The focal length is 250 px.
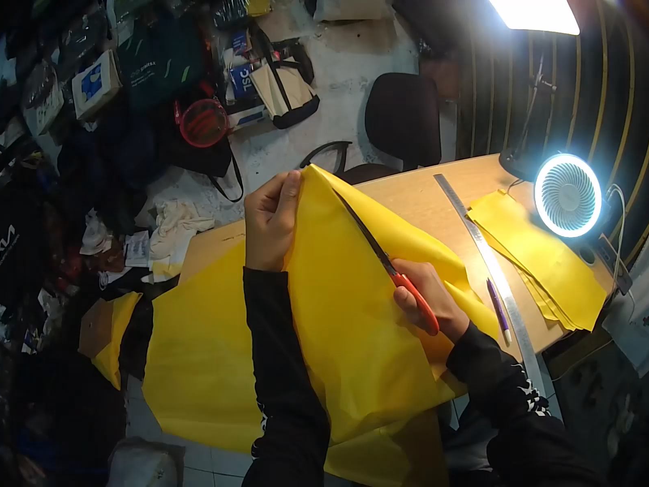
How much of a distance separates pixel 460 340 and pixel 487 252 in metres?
0.263

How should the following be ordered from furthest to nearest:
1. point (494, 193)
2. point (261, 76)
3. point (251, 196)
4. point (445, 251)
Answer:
point (261, 76)
point (494, 193)
point (445, 251)
point (251, 196)

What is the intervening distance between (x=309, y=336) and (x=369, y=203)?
18.3 centimetres

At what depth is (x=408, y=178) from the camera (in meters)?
0.673

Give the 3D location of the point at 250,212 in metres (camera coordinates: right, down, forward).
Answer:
(-0.080, -0.034, 0.259)

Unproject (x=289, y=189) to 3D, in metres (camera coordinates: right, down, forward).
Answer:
(-0.035, -0.056, 0.251)

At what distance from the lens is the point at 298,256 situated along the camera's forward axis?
281mm

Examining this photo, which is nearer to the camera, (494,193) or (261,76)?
(494,193)

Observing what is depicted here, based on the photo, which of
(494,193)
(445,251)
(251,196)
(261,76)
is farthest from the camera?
(261,76)

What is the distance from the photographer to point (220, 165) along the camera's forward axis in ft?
3.818

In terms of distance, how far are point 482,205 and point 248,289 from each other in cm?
55.2

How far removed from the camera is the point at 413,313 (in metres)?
0.252

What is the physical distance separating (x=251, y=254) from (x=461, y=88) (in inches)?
52.99

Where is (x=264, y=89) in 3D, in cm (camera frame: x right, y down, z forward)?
(-23.4, -61.4, 83.3)

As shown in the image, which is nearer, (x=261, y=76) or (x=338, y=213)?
(x=338, y=213)

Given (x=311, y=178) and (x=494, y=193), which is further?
(x=494, y=193)

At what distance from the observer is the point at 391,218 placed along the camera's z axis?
31.3 cm

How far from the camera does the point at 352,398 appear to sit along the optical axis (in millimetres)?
296

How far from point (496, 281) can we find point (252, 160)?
125.2 centimetres

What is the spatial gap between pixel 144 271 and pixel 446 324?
1652mm

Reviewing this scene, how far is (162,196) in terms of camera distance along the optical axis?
1.277 metres

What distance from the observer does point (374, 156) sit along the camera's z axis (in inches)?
53.44

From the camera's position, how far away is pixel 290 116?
3.149ft
